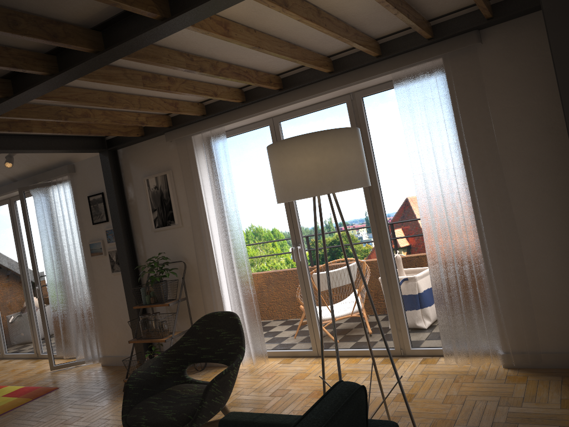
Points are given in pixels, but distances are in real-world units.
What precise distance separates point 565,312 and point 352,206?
5.73ft

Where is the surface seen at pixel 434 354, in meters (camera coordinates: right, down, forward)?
(1.21, 1.30, 3.97)

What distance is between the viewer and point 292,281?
4.61 metres

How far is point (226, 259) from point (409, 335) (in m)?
1.75

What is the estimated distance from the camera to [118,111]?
422cm

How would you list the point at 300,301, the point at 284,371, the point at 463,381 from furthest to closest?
the point at 300,301
the point at 284,371
the point at 463,381

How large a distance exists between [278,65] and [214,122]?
100 centimetres

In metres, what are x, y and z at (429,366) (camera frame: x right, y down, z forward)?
(1.11, 1.34, 3.78)

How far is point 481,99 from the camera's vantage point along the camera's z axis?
3.41 metres

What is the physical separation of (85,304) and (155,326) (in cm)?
146

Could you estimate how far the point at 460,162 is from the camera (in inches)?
138

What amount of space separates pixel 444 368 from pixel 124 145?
12.0 feet

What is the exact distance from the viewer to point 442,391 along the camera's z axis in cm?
331

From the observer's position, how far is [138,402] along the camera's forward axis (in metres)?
2.91

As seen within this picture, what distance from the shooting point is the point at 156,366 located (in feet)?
10.1

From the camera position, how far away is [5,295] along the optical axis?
7104 mm

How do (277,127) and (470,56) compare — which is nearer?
(470,56)

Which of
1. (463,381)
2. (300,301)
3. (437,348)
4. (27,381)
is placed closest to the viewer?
(463,381)

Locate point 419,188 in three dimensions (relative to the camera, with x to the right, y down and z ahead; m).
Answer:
(1.01, -0.03, 3.68)

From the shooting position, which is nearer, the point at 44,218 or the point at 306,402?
the point at 306,402

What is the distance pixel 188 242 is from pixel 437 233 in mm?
2471

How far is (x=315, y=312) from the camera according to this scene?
14.8ft

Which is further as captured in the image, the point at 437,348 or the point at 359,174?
the point at 437,348
